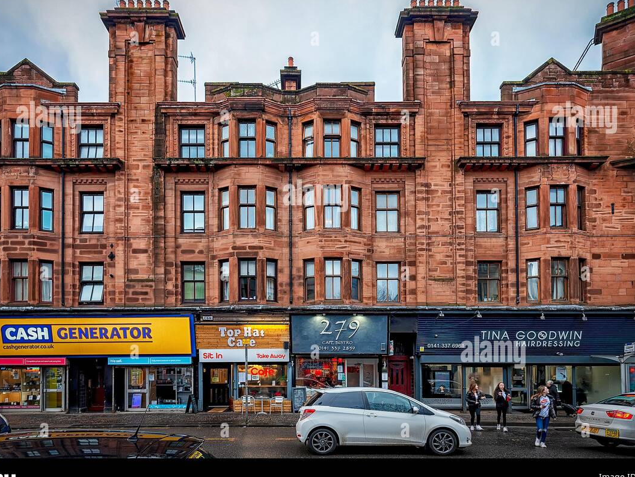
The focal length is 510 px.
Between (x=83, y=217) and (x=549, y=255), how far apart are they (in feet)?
67.7

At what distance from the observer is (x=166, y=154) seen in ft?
74.6

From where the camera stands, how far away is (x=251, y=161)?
22.2m

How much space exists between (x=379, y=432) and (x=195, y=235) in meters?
13.5

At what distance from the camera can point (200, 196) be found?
2303 centimetres

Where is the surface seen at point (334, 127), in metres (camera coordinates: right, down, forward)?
(0.77, -4.95, 22.64)

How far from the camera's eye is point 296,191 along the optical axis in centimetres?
2285

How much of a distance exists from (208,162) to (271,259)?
5085 millimetres

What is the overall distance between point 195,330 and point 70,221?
291 inches

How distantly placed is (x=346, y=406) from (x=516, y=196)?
1446cm

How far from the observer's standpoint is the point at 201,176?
2282 cm

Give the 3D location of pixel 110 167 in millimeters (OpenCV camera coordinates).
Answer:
(-9124, -3124, 22325)

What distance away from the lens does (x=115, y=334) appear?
21.8 metres

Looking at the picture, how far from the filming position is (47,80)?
2302cm

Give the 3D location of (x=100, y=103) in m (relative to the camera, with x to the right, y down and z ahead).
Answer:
(-9.74, -6.05, 22.55)

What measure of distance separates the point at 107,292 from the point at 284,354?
8235mm

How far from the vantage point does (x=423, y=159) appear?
874 inches

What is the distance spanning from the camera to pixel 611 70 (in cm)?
2312
